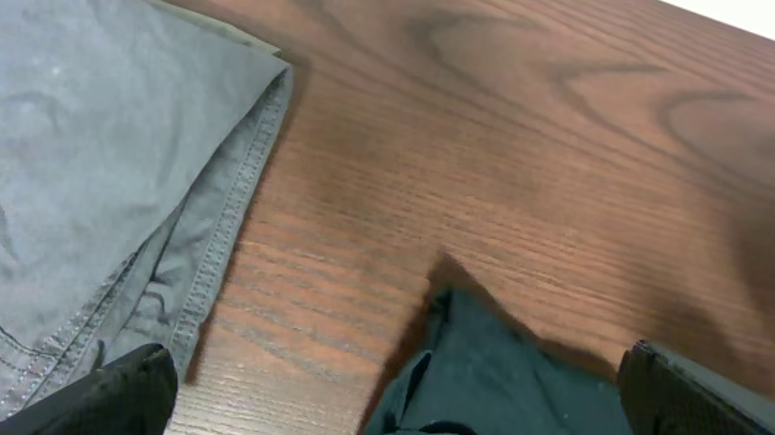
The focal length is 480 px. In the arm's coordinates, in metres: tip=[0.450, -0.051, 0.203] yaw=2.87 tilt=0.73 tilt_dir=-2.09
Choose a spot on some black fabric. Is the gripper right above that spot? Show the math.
Black fabric: pixel (485, 402)
Where the gripper would land: (325, 334)
Offset right in the picture: about 0.102 m
Offset up in the picture: about -0.041 m
Picture right, in the arm's axes = (cos(yaw), sin(yaw)) = (cos(2.87), sin(2.87)) = (-0.963, 0.268)
Picture up, in the arm's axes = (-sin(yaw), cos(yaw)) = (-0.268, -0.963)
Move = offset right * picture right + offset up * picture up = 0.102 * (-0.963, 0.268) + (-0.041) * (-0.268, -0.963) = (-0.087, 0.067) m
New position = tip + move = (0.450, -0.051) + (-0.087, 0.067) = (0.363, 0.016) m
Length of the move = sqrt((-0.087)^2 + 0.067^2) = 0.110 m
Lined up (within 0.02 m)? 0.110 >= 0.02, so no
